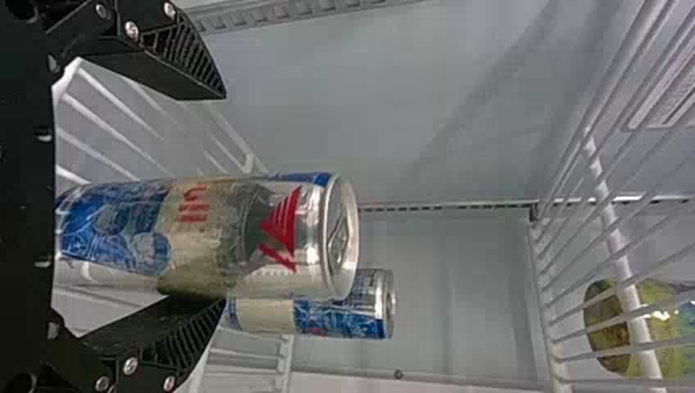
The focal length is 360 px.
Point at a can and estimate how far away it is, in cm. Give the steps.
Location: (189, 234)
Endpoints: (207, 179), (207, 297)
Size in pixels = 297 - 179 = 118 px
Actual size ≈ 4.6 cm
Depth = focal length * actual size / size in pixels = 360 * 4.6 / 118 = 14.0 cm
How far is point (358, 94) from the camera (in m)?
0.266
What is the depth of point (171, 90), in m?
0.156
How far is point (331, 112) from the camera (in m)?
0.287
